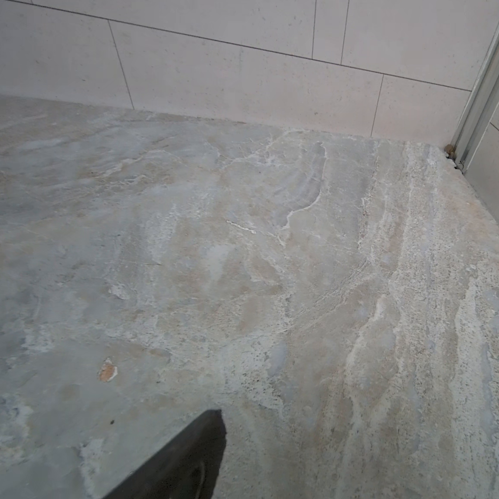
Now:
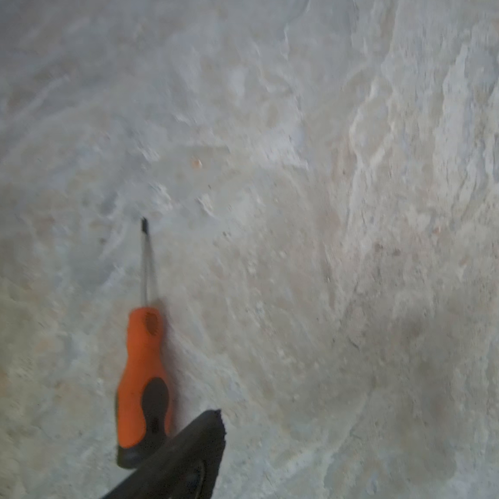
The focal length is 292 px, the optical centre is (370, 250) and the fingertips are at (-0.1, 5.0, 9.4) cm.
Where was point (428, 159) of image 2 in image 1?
[446, 428]
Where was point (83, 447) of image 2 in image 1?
out of view
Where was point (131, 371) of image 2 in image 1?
out of view
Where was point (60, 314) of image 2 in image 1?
out of view
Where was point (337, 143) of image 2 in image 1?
[329, 377]
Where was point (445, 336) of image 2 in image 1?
out of view
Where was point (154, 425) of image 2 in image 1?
out of view
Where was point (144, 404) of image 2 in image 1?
out of view
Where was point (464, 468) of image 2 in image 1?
out of view
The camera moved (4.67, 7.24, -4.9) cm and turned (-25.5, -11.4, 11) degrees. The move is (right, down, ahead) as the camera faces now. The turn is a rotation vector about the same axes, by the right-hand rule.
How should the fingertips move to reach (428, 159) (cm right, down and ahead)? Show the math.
Match in image 1: (446, 428)
Lens distortion: small, but non-square pixels can throw off triangulation
Depth ≈ 23.0 cm
Right of the camera ≈ 4.6 cm
Down from the camera ≈ -6.7 cm
Offset = (right, down, depth) - fingertips = (4.6, -6.7, 23.0) - (-0.1, 5.0, 9.4) = (4.7, -11.7, 13.6) cm
Between the fingers? no
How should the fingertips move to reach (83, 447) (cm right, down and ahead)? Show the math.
Match in image 1: out of view, so can't triangulate
Depth ≈ 16.8 cm
Right of the camera ≈ -16.6 cm
Down from the camera ≈ 10.6 cm
Offset = (right, down, depth) - fingertips = (-16.6, 10.6, 16.8) - (-0.1, 5.0, 9.4) = (-16.5, 5.6, 7.4) cm
Between the fingers? no
